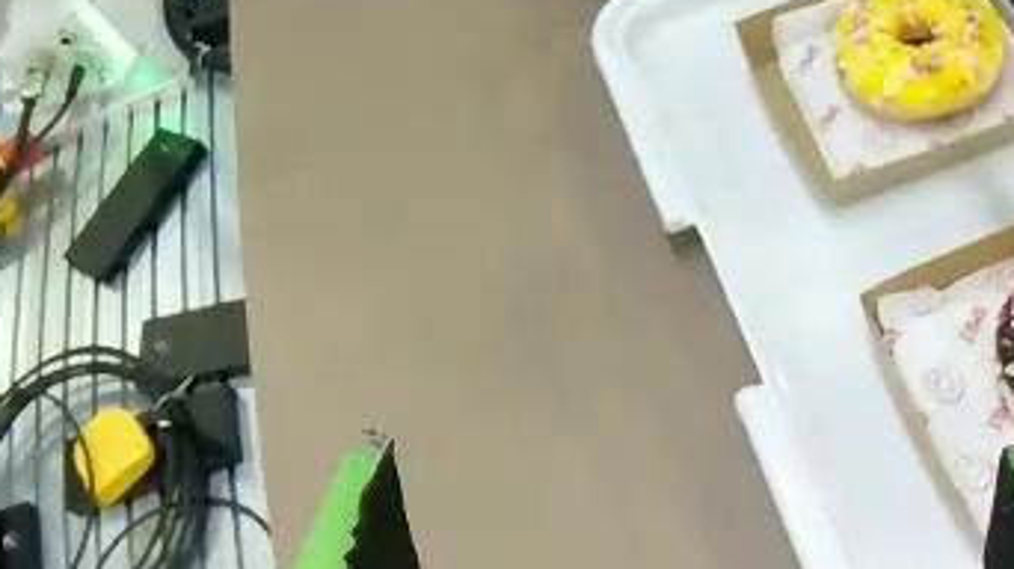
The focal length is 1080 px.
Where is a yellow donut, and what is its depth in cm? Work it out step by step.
Pixel: (920, 40)
Opposite edges: (837, 63), (1000, 30)
Size in pixels = sqrt((1000 - 837)^2 + (63 - 30)^2) = 166 px
Actual size: about 9.2 cm
Depth = focal length * actual size / size in pixels = 1080 * 9.2 / 166 = 59.9 cm
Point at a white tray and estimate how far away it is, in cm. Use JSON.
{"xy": [887, 552], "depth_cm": 43.4}
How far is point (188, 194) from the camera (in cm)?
87.2
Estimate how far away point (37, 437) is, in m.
0.739
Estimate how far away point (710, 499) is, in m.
0.474
